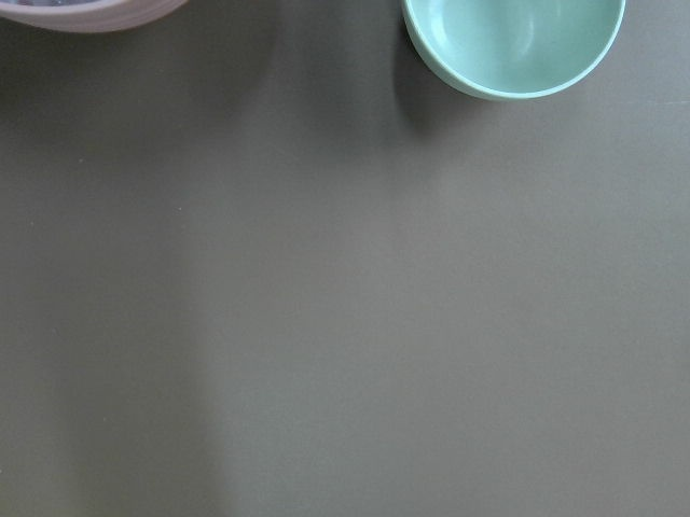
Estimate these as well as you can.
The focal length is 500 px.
Report the point-to-point distance between the spot at 110,253 and the spot at 460,266. [meters] Round it.
0.23 m.

Let me know whether the spot at 251,349 is farther from the camera than 0.6 m. Write 1 for yes and 0 for no.
0

Say the depth of the spot at 211,499. [meters] Round it.
0.33 m.

Depth reading at the spot at 129,125 in meters? Round it.
0.31 m.

What's the camera depth reading for the spot at 460,266 in meters? Round it.
0.34 m.

closer to camera: the spot at 656,295 or the spot at 68,108?
The spot at 68,108.

Need depth of the spot at 110,253 from the camera. [meters] Round it.
0.32 m.

